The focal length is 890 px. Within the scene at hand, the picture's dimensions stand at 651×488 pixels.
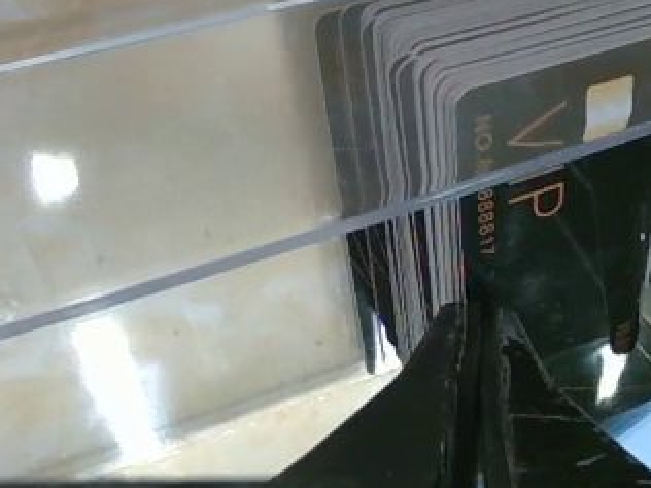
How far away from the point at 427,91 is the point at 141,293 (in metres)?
0.072

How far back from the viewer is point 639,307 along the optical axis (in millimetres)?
159

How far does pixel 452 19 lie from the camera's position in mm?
145

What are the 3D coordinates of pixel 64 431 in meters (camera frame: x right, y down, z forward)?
(-0.051, 0.037, 0.190)

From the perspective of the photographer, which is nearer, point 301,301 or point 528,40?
point 528,40

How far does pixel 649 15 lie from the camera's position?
13.9 centimetres

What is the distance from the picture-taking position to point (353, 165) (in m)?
0.169

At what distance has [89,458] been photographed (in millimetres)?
196

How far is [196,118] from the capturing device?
0.158 metres

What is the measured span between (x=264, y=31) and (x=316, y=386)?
8.6 cm

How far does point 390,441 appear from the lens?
0.088 metres

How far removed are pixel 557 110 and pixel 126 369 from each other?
0.101 meters

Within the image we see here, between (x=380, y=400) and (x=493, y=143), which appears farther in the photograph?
(x=493, y=143)

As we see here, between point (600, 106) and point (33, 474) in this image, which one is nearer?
point (600, 106)

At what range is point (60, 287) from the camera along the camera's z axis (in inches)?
6.70

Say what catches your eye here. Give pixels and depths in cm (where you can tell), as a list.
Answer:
- clear plastic box [1, 217]
- credit cards [621, 163]: 14.1 cm

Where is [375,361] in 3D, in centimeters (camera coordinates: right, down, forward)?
(1.2, 2.7, 20.7)

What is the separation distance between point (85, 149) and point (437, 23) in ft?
0.204
